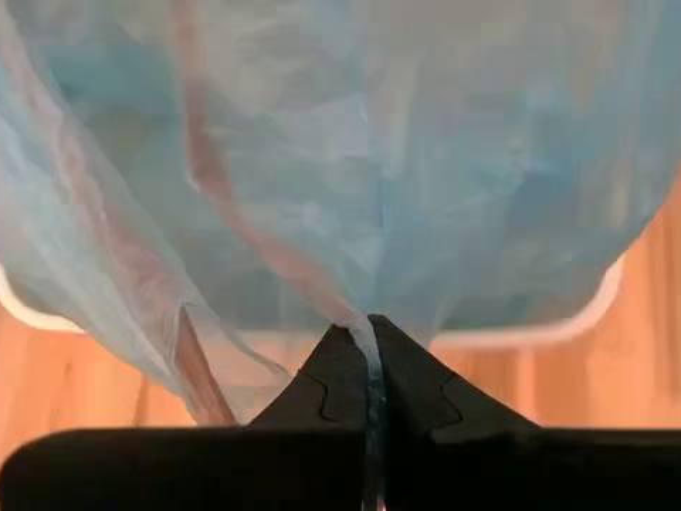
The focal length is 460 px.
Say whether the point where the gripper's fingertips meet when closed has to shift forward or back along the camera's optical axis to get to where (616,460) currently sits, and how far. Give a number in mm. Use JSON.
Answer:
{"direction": "back", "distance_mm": 74}

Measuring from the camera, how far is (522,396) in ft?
1.325

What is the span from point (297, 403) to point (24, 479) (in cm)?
3.6

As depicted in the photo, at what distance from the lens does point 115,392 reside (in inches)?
16.71

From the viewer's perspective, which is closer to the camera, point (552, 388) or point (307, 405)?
point (307, 405)

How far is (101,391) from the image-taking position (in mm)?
426

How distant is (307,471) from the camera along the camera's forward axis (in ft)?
0.115

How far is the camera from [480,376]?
410 millimetres

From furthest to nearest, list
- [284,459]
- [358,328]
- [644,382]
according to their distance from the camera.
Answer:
[644,382], [358,328], [284,459]

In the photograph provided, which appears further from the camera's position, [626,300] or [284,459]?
[626,300]

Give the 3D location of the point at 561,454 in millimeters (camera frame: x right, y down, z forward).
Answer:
(17, 15, 36)

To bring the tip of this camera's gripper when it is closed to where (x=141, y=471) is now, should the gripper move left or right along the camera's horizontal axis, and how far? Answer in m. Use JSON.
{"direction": "left", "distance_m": 0.022}

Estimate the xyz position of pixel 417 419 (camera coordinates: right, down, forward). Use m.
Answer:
(0.011, 0.023, 0.065)

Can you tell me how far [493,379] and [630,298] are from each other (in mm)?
147

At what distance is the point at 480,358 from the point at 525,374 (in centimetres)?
4.1

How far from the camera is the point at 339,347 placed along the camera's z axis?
0.282 ft

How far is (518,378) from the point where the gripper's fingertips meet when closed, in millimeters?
346

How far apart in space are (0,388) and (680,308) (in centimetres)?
64.1

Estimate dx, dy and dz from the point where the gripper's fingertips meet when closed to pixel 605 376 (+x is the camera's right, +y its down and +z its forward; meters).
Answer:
(0.224, 0.086, 0.295)

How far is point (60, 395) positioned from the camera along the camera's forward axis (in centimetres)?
42.6

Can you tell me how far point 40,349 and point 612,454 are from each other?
520 mm

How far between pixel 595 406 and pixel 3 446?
21.21 inches

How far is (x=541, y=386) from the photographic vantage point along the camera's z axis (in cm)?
40.5

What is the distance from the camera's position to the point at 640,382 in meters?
0.402

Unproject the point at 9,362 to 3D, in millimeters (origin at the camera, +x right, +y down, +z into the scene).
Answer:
(-327, 106, 438)

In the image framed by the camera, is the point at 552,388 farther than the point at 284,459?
Yes

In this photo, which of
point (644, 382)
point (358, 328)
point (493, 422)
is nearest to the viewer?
point (493, 422)
